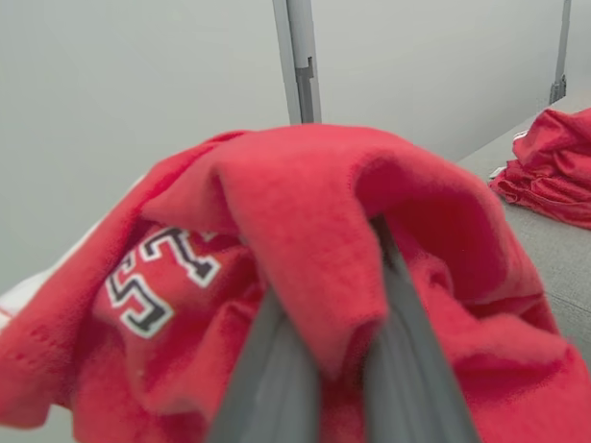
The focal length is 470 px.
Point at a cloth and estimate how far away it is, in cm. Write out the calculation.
Location: (576, 171)
Opposite edges: (560, 220), (590, 108)
Apparent size = √((590 − 560)² + (220 − 108)²) = 116 px
Physical size ≈ 12.8 cm
Depth = focal length × physical size / apparent size = 470 × 12.8 / 116 = 51.9 cm
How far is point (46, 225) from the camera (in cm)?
52.5
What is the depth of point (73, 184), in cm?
53.7
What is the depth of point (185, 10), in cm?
59.0
